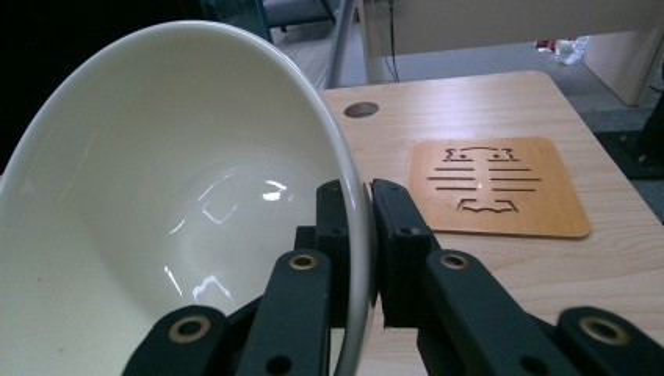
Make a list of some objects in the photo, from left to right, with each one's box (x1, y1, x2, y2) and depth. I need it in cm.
wooden trivet: [407, 138, 590, 238], 30.5 cm
plastic bag: [556, 36, 590, 66], 202.5 cm

